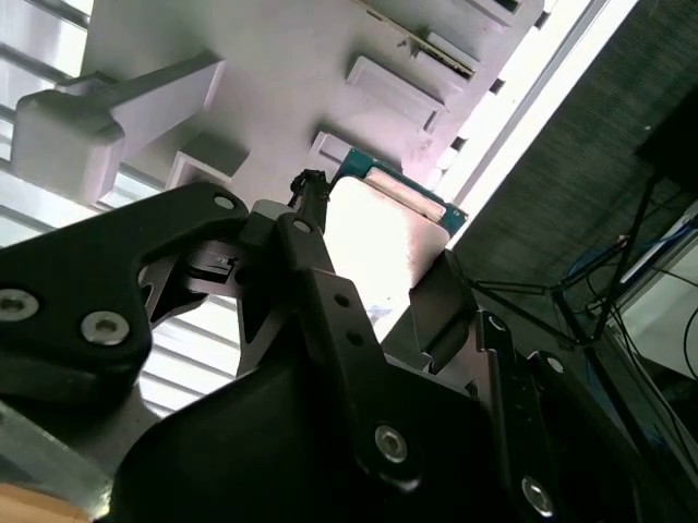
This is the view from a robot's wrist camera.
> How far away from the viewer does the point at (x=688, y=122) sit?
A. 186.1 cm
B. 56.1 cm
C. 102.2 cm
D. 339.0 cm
C.
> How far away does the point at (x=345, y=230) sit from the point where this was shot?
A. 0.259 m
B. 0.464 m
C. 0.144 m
C.
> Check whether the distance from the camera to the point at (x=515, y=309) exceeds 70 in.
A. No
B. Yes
A.
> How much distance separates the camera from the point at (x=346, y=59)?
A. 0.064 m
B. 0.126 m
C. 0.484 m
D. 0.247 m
D.
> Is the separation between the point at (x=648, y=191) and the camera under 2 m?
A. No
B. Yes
B.
